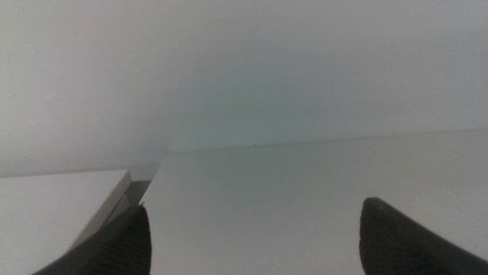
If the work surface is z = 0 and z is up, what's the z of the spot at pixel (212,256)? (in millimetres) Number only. 0
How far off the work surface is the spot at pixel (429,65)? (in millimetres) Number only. 125
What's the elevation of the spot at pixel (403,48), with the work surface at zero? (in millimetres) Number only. 159
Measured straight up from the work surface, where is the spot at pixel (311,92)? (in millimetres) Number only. 98
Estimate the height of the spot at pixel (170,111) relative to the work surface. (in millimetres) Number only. 87
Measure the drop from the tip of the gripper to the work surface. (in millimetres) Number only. 202
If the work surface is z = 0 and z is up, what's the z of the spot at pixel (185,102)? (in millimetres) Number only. 102
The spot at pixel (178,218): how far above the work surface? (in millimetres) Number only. 0
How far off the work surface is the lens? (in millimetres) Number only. 275
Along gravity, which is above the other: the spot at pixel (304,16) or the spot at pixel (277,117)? spot at pixel (304,16)
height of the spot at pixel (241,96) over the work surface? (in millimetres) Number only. 103
